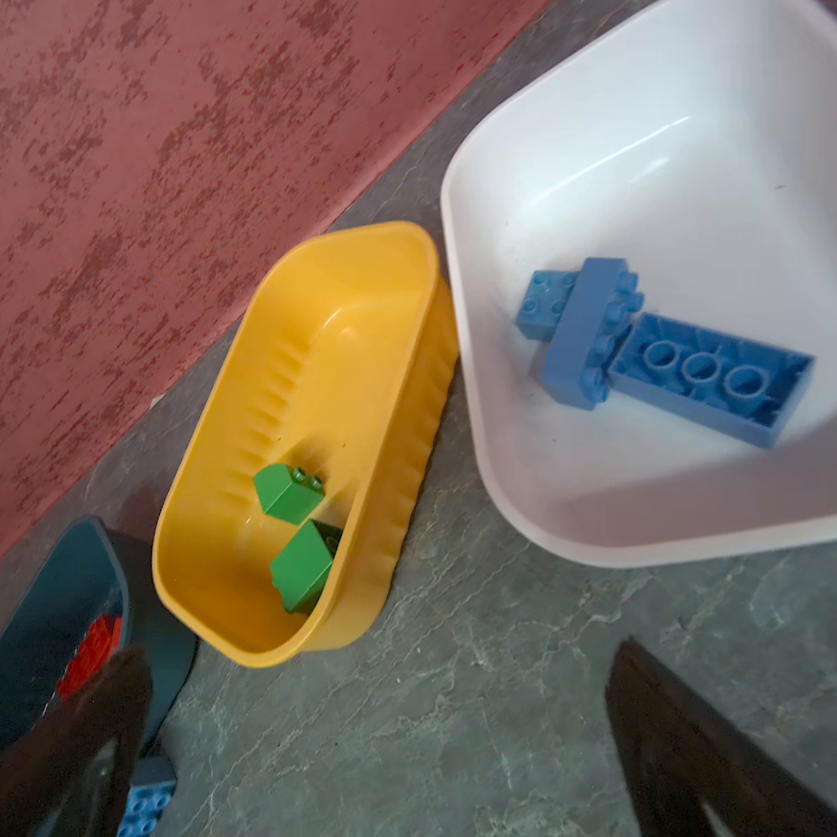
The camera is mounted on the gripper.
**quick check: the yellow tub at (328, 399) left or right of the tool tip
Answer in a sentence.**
Relative to the end effector, the yellow tub at (328, 399) falls on the left.

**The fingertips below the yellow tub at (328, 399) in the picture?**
Yes.

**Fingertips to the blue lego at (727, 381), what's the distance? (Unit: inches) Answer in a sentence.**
The gap between the jaw tips and the blue lego at (727, 381) is about 7.0 inches.

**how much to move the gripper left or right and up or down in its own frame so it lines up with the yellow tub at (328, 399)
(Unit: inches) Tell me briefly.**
It's 1.2 inches to the left and 2.7 inches down.

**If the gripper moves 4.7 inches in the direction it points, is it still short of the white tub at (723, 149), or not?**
Yes.

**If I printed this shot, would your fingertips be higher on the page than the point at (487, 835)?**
Yes.

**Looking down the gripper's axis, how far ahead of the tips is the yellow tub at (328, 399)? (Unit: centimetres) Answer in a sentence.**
The forward distance from the fingertips along the tool axis to the yellow tub at (328, 399) is 25.9 centimetres.

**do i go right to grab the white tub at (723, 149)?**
Yes.

